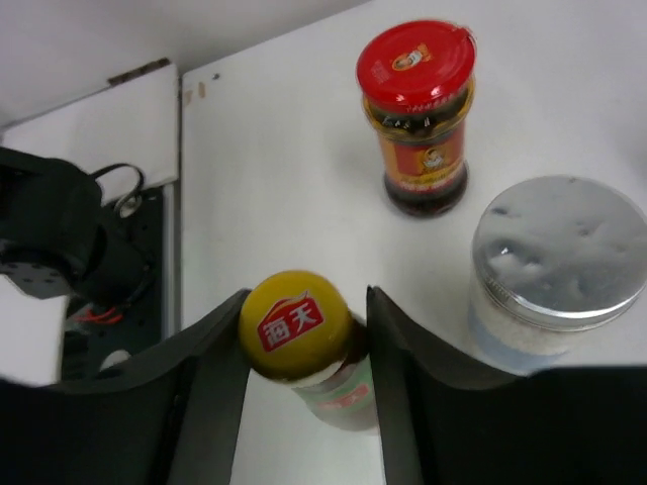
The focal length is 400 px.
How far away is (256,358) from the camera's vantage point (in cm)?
11.2

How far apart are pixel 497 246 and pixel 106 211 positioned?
0.41m

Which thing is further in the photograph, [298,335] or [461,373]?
[298,335]

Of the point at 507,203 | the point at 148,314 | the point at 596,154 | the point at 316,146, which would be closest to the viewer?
the point at 507,203

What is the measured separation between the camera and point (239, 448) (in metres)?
0.28

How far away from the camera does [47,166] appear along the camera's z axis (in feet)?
0.88

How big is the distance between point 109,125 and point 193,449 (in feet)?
1.68

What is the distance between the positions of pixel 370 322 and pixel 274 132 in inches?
12.50

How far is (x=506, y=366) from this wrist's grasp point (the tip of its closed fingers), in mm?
135

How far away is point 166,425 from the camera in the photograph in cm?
6.6

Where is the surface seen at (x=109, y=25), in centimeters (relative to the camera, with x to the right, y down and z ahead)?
(-25.4, -25.9, 46.5)

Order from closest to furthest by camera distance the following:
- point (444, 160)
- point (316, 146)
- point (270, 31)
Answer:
1. point (444, 160)
2. point (316, 146)
3. point (270, 31)

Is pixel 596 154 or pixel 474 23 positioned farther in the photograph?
pixel 474 23

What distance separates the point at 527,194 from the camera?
152mm

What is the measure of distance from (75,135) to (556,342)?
565 millimetres

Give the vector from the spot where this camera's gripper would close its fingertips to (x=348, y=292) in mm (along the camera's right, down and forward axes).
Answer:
(23, 18, 164)

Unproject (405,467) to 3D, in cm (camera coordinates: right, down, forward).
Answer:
(1.6, 4.5, 8.0)

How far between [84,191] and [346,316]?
25.0cm

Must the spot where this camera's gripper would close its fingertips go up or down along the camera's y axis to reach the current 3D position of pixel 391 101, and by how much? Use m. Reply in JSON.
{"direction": "up", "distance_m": 0.097}

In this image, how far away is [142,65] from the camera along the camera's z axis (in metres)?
0.52

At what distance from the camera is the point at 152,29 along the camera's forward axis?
0.48 m

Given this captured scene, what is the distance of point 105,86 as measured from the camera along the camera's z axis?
0.54m

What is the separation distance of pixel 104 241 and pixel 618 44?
1.520 ft

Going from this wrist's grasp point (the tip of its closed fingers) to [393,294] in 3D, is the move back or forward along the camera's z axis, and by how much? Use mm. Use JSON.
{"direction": "forward", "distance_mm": 153}

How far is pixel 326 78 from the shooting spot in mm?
426

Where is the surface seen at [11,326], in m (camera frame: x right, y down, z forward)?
(-0.313, 0.081, 0.394)

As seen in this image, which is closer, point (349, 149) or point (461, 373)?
point (461, 373)
